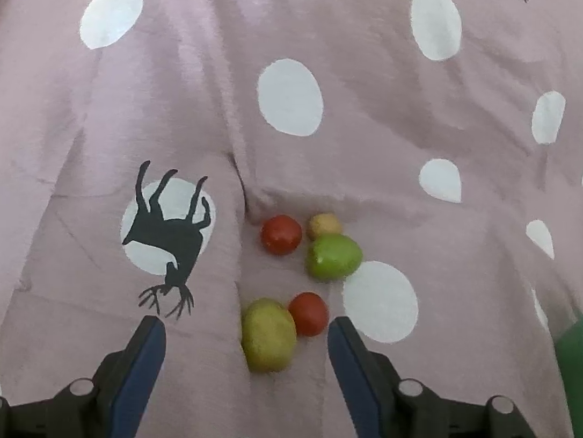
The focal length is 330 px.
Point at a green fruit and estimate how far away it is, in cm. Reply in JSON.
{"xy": [270, 338], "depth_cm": 17.2}
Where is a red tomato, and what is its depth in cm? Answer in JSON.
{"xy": [308, 309], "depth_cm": 19.7}
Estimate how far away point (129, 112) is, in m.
0.218
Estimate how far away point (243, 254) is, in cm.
23.3
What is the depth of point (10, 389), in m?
0.144
